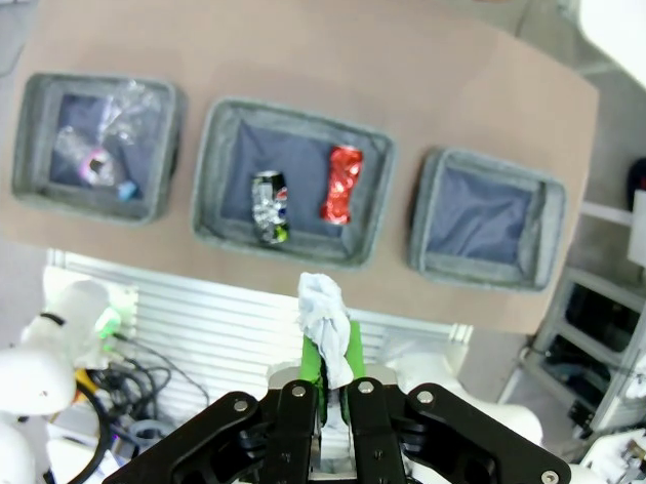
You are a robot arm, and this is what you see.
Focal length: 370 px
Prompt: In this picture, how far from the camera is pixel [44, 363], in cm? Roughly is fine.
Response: around 43 centimeters

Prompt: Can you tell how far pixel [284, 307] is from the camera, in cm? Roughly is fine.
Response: around 82 centimeters

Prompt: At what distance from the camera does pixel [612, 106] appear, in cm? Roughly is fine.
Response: around 158 centimeters

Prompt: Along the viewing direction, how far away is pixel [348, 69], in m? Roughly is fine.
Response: around 0.59 meters

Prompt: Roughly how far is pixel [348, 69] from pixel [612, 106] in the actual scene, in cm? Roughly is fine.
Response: around 195 centimeters

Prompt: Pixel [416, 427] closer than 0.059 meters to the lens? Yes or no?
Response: no

